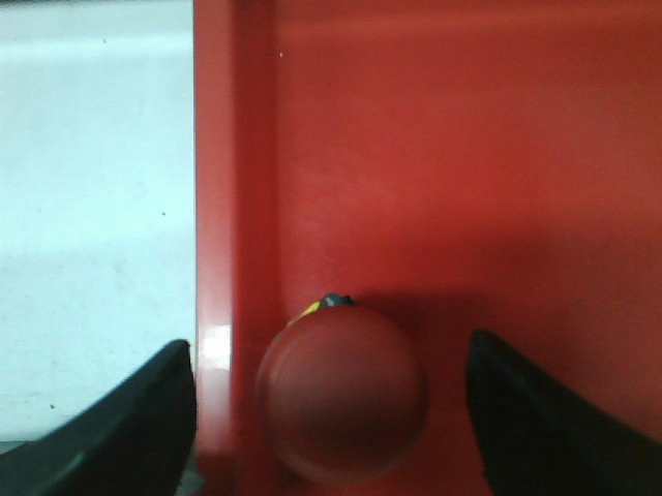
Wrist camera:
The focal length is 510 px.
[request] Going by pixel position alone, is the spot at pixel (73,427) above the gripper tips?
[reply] No
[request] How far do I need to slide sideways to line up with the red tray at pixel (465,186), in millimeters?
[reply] Right 47 mm
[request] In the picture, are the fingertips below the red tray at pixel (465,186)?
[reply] Yes
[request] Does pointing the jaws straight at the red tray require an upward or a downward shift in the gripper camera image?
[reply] Up
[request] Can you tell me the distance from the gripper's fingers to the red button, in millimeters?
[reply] 9 mm
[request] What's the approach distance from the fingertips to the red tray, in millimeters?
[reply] 86 mm
